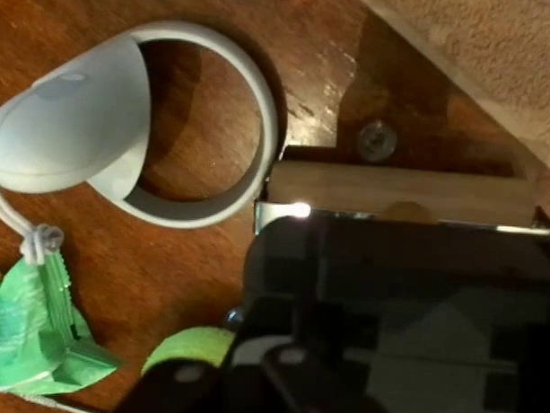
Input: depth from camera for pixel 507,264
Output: 15.0 cm
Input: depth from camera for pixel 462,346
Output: 14.0 cm
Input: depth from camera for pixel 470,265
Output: 14.8 cm
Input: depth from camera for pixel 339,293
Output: 14.6 cm
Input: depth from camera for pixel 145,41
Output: 31.3 cm
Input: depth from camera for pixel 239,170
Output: 32.6 cm
